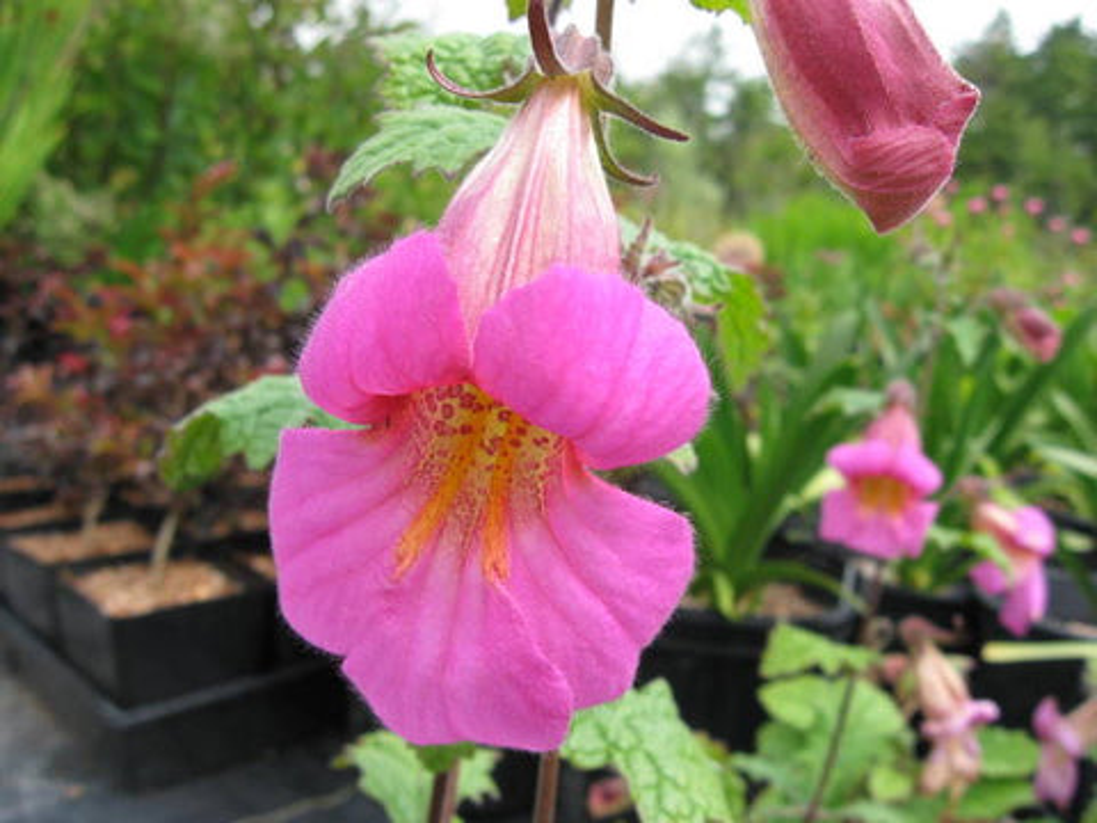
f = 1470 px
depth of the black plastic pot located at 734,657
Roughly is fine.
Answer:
88 cm
